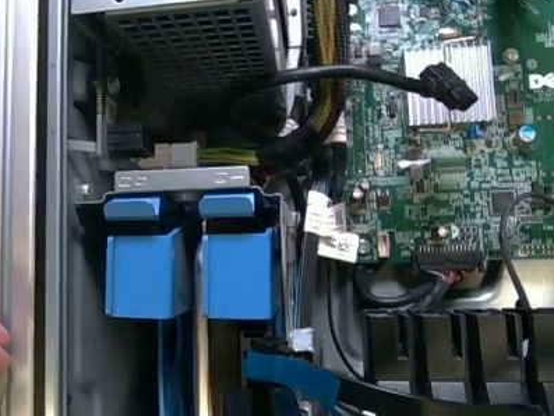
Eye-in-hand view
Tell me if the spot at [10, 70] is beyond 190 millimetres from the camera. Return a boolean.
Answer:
True
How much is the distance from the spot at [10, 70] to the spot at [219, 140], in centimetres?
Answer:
Approximately 16.8 centimetres.
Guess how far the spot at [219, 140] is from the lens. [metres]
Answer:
Approximately 0.304 metres.
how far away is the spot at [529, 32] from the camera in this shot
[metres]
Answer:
Approximately 0.308 metres.
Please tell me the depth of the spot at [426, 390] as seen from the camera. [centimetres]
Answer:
Approximately 22.2 centimetres.
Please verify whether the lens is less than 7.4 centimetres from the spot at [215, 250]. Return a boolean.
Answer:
False
